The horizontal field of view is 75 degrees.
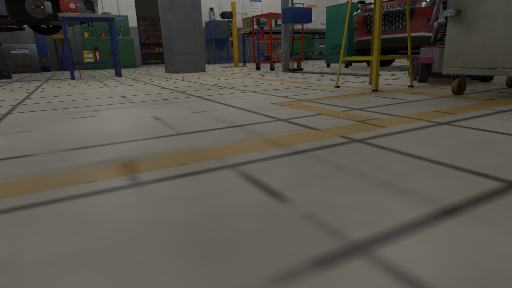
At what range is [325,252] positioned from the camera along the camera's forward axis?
0.429 meters

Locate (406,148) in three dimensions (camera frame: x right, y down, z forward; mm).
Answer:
(395, 12, 871)

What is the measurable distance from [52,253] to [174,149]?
50.8cm

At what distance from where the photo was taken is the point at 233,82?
127.45 inches

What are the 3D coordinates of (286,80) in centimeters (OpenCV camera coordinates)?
(30.0, -62.5, 326.3)

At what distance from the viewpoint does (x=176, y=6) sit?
5192 mm

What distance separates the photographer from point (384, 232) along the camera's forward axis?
47.2 centimetres

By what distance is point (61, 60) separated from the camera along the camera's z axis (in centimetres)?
895.7

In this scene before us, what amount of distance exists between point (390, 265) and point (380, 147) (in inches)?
21.12

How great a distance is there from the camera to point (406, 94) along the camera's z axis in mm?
1933

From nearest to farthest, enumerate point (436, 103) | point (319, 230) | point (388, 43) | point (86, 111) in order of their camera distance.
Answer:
point (319, 230) < point (436, 103) < point (86, 111) < point (388, 43)

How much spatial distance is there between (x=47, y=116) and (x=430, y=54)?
2.568 meters

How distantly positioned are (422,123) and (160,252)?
103.3cm

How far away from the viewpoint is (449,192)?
1.955 feet

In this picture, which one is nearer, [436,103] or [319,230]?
[319,230]

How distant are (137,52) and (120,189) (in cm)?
1047.1

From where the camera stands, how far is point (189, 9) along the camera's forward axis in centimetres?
529.6

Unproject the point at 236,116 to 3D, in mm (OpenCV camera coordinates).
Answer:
(-83, -117, 1414)

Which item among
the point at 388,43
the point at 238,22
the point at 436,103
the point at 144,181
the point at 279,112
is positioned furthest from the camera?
the point at 238,22

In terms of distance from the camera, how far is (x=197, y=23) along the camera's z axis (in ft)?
17.727

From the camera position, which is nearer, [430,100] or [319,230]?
[319,230]

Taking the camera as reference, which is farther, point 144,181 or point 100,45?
point 100,45

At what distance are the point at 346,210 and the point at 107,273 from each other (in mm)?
359
